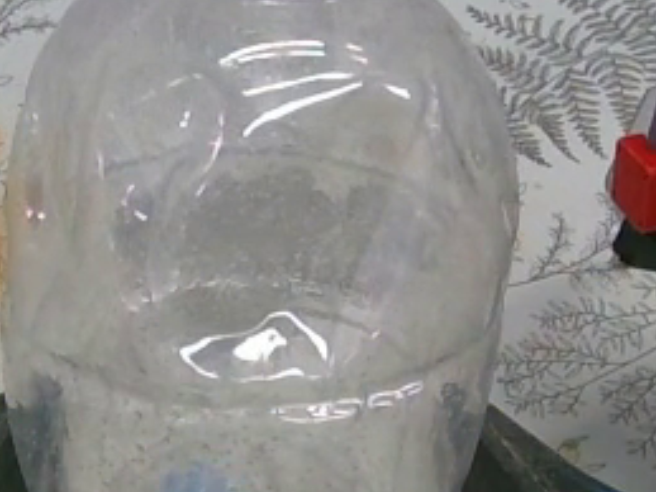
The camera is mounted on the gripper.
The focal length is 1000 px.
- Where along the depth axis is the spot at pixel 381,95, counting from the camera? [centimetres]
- The spot at pixel 381,95 sits about 9.6 centimetres away.
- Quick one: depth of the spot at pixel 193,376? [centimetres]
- 9.4 centimetres, roughly.
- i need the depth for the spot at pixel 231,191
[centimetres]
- Depth: 9.3 centimetres.
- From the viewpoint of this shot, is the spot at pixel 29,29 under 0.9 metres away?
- Yes
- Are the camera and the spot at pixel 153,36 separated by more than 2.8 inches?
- Yes
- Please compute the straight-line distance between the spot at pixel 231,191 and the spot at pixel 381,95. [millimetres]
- Around 17 millimetres.
